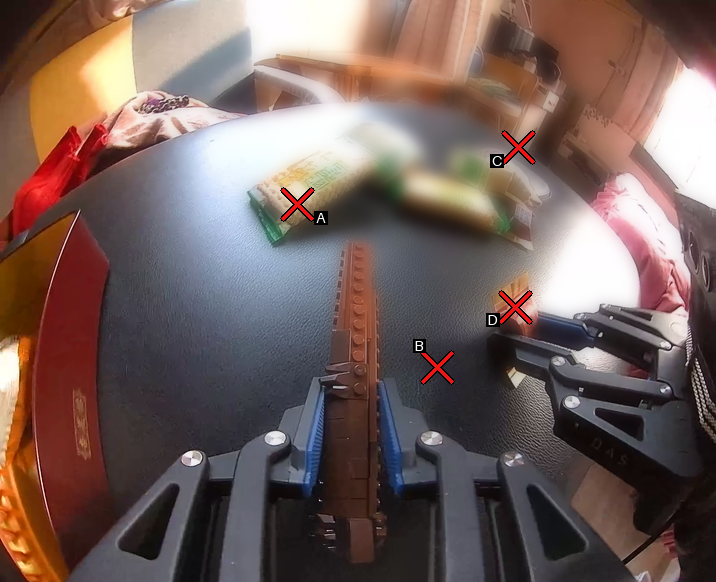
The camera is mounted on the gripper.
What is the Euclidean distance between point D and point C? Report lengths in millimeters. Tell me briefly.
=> Estimated: 517 mm.
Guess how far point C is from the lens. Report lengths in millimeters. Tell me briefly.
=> 423 mm or so.
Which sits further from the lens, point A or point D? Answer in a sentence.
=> I think point A.
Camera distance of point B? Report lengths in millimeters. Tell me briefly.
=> Roughly 147 mm.
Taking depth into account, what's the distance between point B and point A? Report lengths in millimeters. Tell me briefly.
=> Roughly 139 mm in a straight line.
